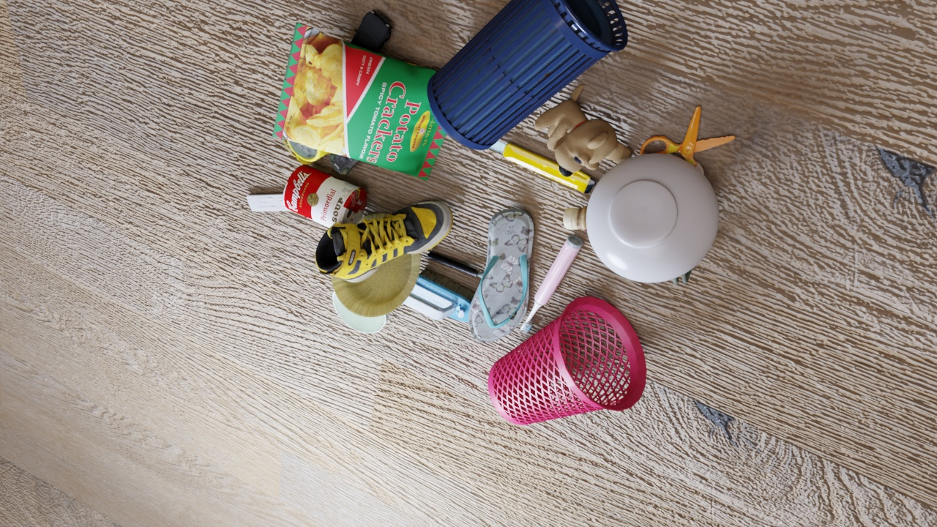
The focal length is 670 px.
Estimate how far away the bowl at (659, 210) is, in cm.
89.4
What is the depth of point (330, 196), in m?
1.120
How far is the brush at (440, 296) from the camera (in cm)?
119.1
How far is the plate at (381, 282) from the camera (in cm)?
119.1
